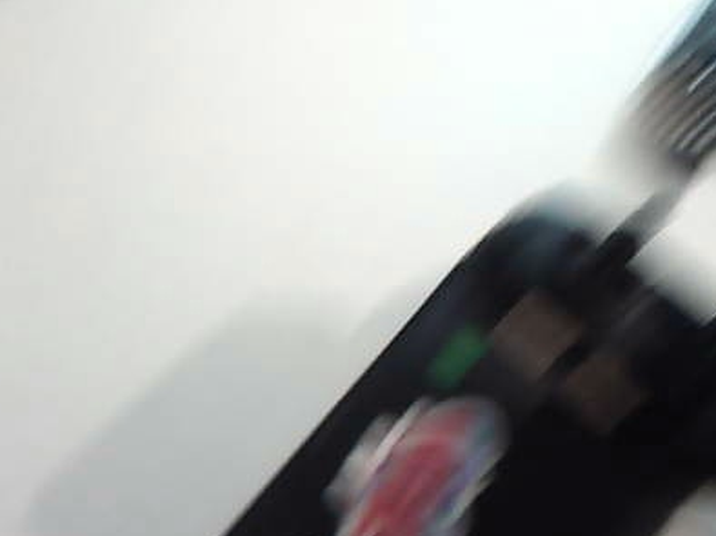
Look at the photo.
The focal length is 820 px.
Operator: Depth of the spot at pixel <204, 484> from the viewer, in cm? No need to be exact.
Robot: 22 centimeters
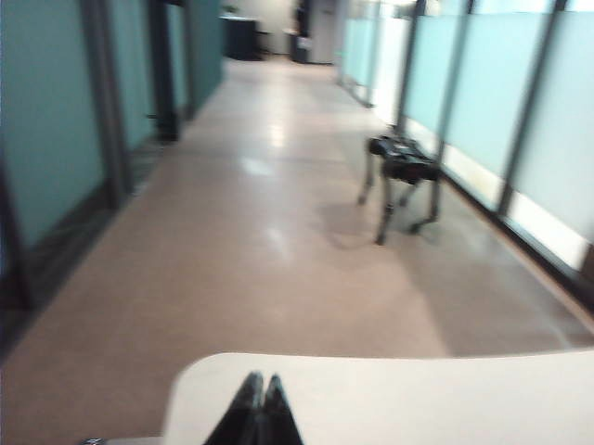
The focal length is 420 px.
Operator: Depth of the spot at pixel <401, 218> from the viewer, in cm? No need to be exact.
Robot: 265 centimeters
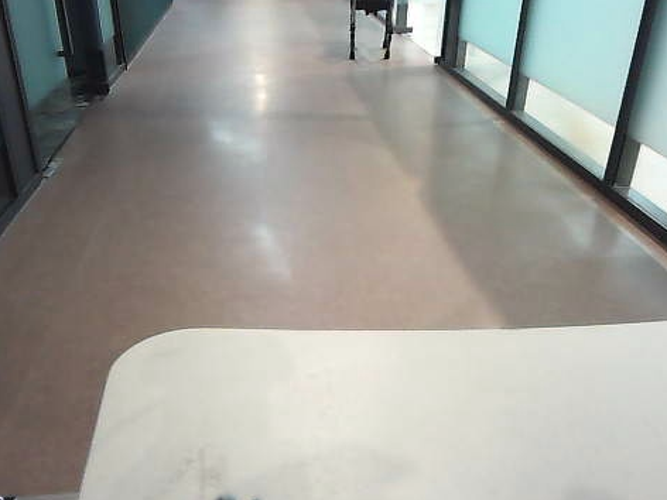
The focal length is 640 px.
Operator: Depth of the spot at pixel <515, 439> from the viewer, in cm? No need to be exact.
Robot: 34 centimeters
